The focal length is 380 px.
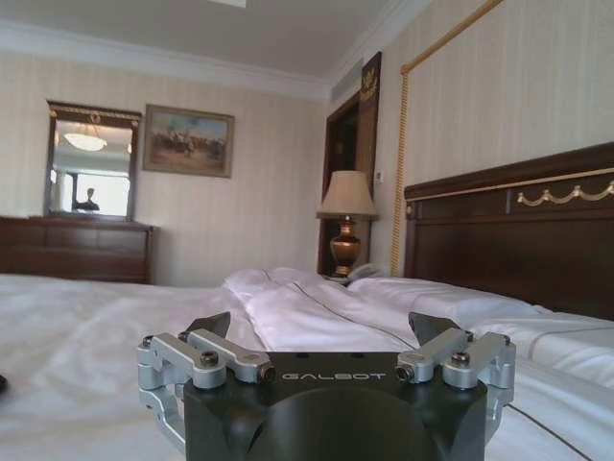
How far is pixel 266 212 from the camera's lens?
371.2cm

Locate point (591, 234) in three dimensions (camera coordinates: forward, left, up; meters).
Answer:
(1.150, -0.895, -0.006)

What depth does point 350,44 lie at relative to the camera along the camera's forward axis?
3126 mm

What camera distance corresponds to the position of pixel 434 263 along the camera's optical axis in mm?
1911

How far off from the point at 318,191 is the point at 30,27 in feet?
9.35

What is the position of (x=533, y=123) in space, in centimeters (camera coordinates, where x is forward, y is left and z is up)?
(142.2, -88.5, 41.7)

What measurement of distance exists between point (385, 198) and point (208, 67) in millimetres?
2214

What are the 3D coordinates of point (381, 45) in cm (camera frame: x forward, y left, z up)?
(273.0, -58.0, 136.6)

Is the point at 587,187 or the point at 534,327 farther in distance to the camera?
the point at 587,187

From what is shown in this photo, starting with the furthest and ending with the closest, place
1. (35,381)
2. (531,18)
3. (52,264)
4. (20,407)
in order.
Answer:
(52,264), (531,18), (35,381), (20,407)

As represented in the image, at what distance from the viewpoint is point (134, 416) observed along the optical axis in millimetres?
482

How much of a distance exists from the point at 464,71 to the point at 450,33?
0.27 metres

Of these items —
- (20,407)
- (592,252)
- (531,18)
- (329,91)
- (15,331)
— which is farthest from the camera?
(329,91)

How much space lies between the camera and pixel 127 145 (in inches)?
131.17

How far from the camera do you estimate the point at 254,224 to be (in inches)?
144.98

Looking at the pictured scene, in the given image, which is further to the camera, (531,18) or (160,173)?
(160,173)

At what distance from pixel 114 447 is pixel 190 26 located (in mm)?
3262

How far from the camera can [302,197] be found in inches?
149.98

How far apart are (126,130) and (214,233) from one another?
1203 millimetres

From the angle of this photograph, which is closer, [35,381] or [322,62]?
[35,381]

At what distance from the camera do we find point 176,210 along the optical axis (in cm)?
348.8

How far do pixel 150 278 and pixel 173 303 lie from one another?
80.87 inches

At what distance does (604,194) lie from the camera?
43.74 inches
